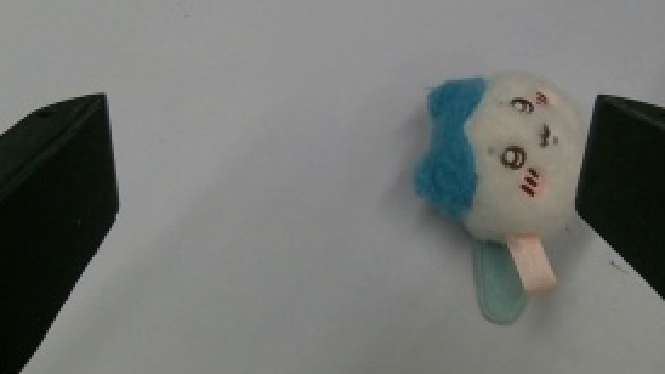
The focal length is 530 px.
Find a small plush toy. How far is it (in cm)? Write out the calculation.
Pixel: (501, 163)
Endpoints: (478, 294), (513, 74)
Size in the image = sqrt((513 - 478)**2 + (294 - 74)**2) = 223 px
Physical size ~ 7.7 cm
Distance = focal length * physical size / size in the image = 530 * 7.7 / 223 = 18.3 cm
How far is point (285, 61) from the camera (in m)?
0.24
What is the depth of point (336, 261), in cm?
18.9
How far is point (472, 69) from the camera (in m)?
0.23
